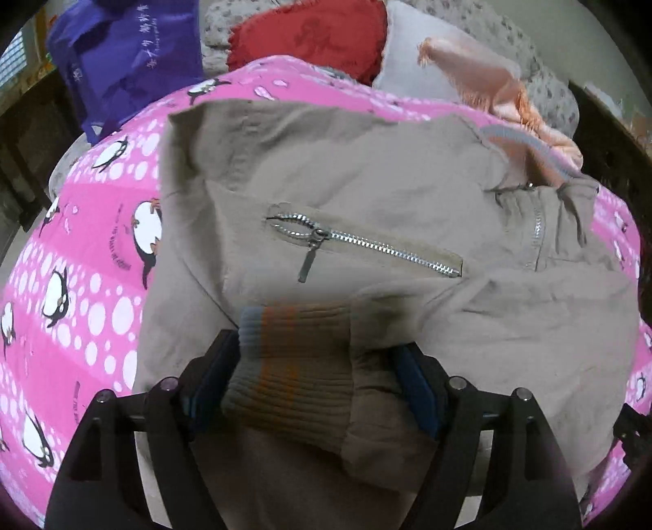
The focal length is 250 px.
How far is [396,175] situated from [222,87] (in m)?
0.158

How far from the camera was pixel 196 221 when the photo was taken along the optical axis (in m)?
0.106

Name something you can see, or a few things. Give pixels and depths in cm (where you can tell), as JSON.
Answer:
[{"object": "pink penguin blanket", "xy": [82, 265]}, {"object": "purple bag", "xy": [122, 53]}, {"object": "beige jacket", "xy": [366, 195], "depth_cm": 11.7}, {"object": "peach fringed cloth", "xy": [488, 78]}, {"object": "white pillow", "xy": [411, 53]}, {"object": "silver zip pocket", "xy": [366, 243], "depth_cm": 10.9}]

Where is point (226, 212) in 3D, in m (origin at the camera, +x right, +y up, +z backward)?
(-0.043, 0.027, -0.117)

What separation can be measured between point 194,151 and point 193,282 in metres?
0.064

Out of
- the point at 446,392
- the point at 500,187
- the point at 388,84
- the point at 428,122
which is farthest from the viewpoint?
the point at 388,84

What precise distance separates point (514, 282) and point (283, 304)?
0.124m

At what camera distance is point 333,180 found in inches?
4.70

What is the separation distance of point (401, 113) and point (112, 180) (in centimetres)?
27.2

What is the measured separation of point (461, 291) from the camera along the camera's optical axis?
10.3cm

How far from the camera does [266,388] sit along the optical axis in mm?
93

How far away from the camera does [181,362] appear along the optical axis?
0.318 feet

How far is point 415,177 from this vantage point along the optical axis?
11.9 centimetres

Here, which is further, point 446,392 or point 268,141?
point 268,141

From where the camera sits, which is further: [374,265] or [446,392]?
[374,265]

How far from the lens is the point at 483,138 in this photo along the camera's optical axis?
15.1 cm

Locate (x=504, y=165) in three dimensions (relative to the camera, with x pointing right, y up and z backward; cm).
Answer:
(14.7, 7.7, -13.9)

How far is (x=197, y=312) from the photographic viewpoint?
105 millimetres
